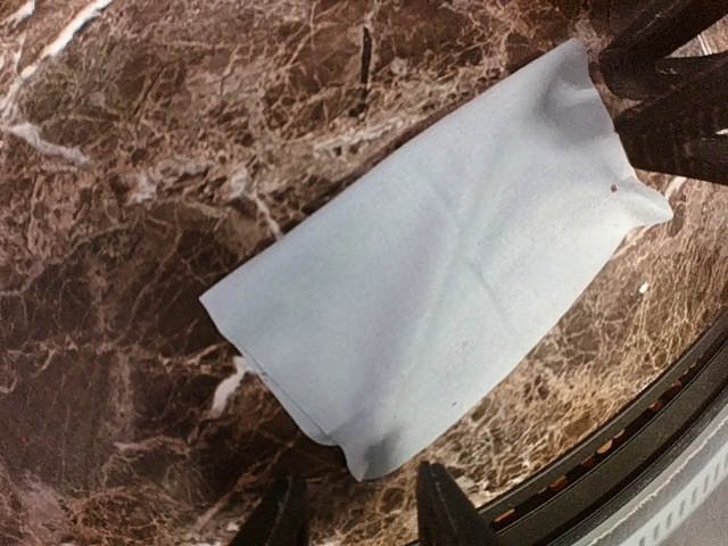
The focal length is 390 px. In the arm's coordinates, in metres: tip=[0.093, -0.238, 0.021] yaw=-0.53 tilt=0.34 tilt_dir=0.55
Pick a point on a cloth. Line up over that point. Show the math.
Cloth: pixel (380, 319)
Spot straight below the gripper: (355, 456)
Offset right in the image ~ 0.006 m
Offset up in the image ~ 0.041 m
Image right, in the arm's axes = (cos(yaw), sin(yaw)) = (cos(-0.53), sin(-0.53)) = (0.863, -0.506)
Image up, in the arm's axes = (-sin(yaw), cos(yaw)) = (0.506, 0.863)
Move = offset right * image right + offset up * image up = 0.006 * (0.863, -0.506) + 0.041 * (0.506, 0.863) = (0.026, 0.032) m
New position = tip + move = (0.093, -0.238) + (0.026, 0.032) = (0.119, -0.206) m
Distance to move = sqrt(0.026**2 + 0.032**2) = 0.041 m
Lined up before the move (within 0.02 m)? 0.041 >= 0.02, so no
